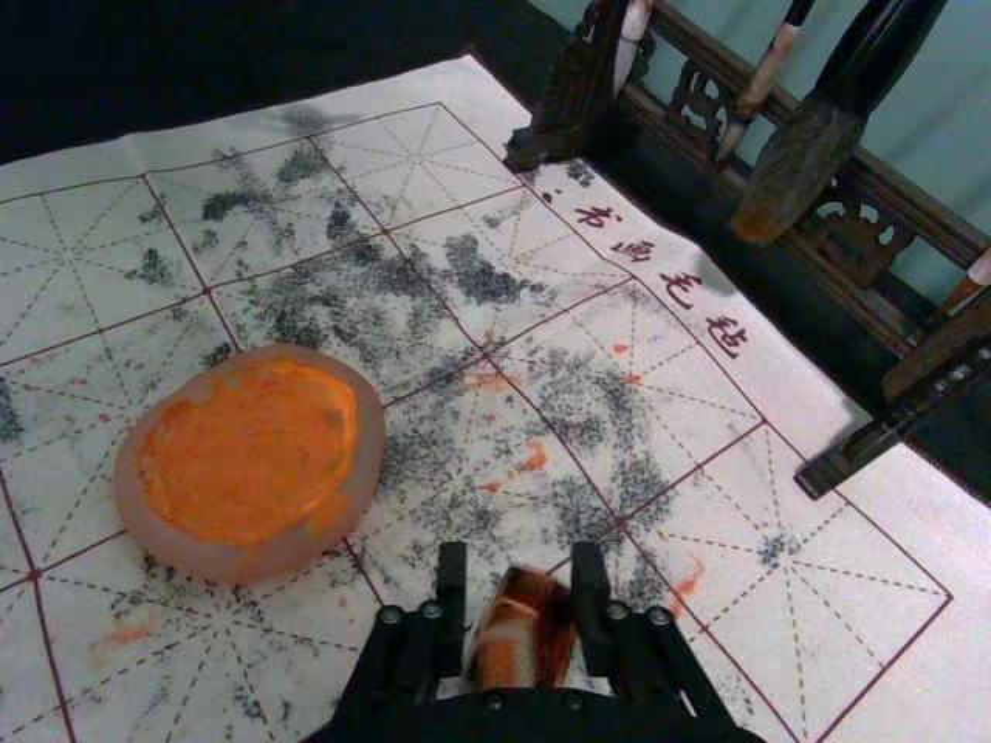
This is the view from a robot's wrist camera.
The orange dish has a depth from the camera of 233 mm.
The orange dish is roughly 102 mm across.
